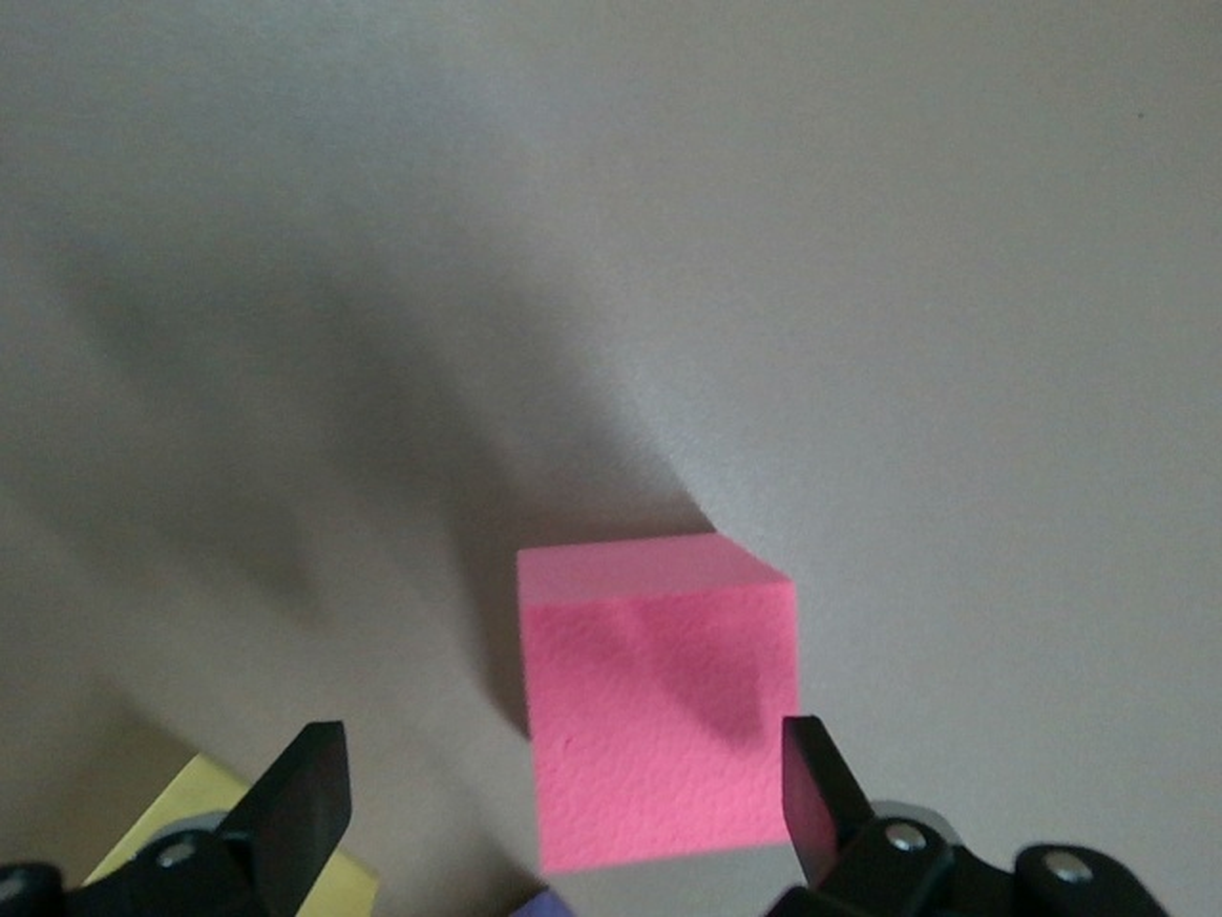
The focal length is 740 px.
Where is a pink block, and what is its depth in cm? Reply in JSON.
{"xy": [659, 640], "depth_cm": 15.6}
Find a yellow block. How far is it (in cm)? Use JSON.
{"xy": [205, 788], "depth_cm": 20.0}
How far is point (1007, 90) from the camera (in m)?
0.22
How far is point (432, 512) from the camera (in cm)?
20.4
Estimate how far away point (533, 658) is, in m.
0.15
